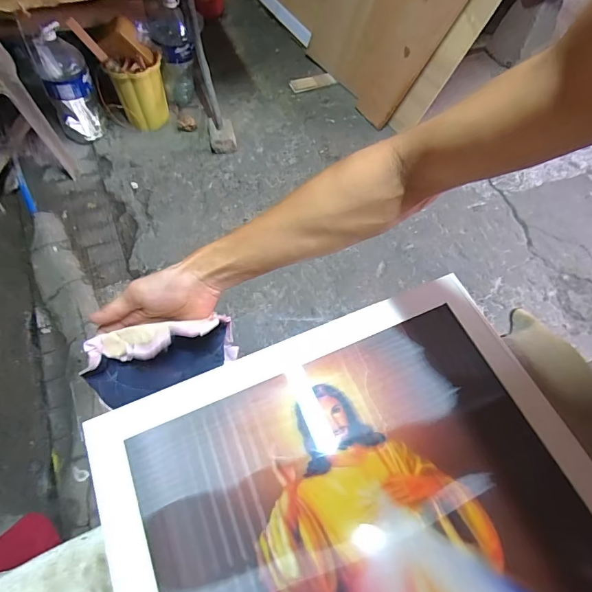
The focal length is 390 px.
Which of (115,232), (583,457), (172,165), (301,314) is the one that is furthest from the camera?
(172,165)

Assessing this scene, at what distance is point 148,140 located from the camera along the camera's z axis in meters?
1.669

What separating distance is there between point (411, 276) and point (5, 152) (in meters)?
1.543

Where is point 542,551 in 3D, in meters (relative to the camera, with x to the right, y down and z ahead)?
(0.350, 0.364, 0.556)

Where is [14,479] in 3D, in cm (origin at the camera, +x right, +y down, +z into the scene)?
(-73.8, 48.0, 102.6)

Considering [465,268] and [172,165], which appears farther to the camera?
[172,165]

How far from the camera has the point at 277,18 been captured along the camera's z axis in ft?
6.732

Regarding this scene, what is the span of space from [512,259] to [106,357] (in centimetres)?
142.1

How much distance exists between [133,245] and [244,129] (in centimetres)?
75.2

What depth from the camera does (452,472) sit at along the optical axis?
63.1cm

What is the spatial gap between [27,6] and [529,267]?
1723mm

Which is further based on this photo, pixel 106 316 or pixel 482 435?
pixel 482 435

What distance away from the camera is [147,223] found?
140.3 cm

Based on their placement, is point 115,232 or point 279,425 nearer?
point 279,425

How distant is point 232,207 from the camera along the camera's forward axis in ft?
4.710

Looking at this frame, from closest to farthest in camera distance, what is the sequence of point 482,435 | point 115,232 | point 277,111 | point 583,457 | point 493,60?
point 583,457 → point 482,435 → point 115,232 → point 277,111 → point 493,60

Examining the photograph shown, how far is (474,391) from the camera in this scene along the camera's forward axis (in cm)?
66.9

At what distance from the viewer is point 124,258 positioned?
1338 millimetres

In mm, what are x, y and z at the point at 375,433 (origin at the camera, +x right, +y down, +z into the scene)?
(78, 134, 383)

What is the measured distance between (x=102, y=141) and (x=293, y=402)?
64.78 inches

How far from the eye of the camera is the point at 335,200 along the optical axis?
0.349 m

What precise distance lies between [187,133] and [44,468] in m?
1.326

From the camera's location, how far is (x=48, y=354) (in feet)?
3.874
